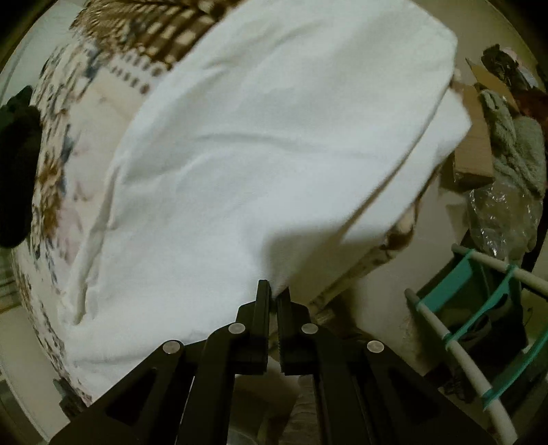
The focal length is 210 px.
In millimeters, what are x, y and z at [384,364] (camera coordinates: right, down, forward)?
(36, 43, 49)

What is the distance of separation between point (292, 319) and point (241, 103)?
0.13 m

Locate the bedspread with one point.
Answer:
(55, 164)

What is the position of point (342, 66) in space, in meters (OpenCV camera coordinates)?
(0.047, -0.109, 0.102)

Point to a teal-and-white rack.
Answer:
[480,308]

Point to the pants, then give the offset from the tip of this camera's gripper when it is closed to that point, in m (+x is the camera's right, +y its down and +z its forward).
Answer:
[257, 154], offset (-0.010, -0.084, -0.004)

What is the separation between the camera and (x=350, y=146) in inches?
4.18

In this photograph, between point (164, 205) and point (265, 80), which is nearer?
point (265, 80)

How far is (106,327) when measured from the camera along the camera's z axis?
18.1 centimetres

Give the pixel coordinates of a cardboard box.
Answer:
(476,144)

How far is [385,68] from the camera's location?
0.10 meters

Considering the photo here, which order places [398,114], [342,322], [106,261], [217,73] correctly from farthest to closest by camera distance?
[342,322] > [106,261] > [217,73] > [398,114]

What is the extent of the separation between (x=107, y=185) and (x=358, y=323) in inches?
26.11

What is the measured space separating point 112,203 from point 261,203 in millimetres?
148

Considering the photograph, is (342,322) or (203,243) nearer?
(203,243)

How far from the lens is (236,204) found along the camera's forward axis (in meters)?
0.14

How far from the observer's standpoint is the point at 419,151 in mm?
96

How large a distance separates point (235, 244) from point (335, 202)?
6.9cm

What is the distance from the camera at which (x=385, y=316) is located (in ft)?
1.74

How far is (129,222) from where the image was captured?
0.517ft

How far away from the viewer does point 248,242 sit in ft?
0.43
